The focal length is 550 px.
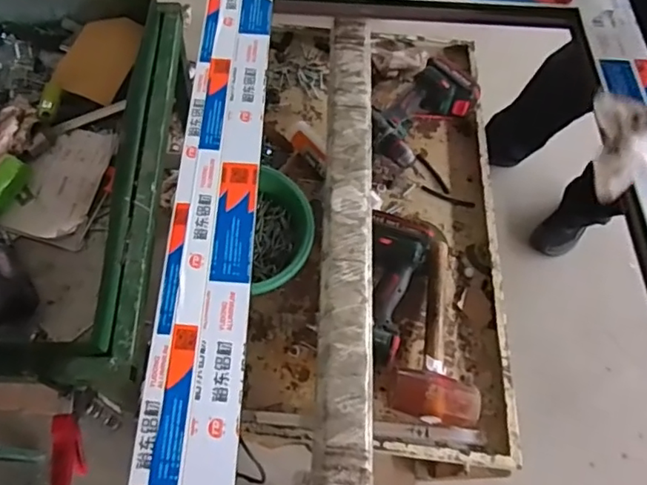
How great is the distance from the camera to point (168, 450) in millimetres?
530

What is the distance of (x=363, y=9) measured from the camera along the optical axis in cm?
87.8

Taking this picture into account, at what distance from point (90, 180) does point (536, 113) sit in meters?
1.262

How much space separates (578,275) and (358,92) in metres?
1.097

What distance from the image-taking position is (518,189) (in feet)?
5.762

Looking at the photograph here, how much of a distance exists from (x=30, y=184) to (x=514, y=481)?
52.17 inches

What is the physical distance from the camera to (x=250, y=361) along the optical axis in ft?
2.884

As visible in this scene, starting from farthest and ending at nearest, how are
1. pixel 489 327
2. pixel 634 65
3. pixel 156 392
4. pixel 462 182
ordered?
pixel 462 182 > pixel 489 327 > pixel 634 65 > pixel 156 392

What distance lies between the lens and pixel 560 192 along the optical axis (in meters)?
1.690

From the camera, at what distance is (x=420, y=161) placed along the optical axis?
1.055 meters

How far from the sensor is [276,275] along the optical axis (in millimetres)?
886

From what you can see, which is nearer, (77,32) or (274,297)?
(274,297)

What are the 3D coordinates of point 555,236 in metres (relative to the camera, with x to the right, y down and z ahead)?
(0.655, -0.027, 1.689)

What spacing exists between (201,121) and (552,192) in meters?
1.293

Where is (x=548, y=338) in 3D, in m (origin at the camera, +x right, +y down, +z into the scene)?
(0.604, 0.252, 1.633)

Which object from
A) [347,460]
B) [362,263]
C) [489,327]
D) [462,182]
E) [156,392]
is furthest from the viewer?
[462,182]

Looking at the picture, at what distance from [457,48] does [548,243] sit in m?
0.745

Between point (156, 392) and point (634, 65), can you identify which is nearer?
point (156, 392)

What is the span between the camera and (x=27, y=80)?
960 millimetres

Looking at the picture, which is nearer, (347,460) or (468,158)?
(347,460)

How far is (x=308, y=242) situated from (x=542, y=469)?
3.267ft

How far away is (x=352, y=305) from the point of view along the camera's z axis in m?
0.682

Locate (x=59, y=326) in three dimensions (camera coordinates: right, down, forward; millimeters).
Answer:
(-396, 124, 795)
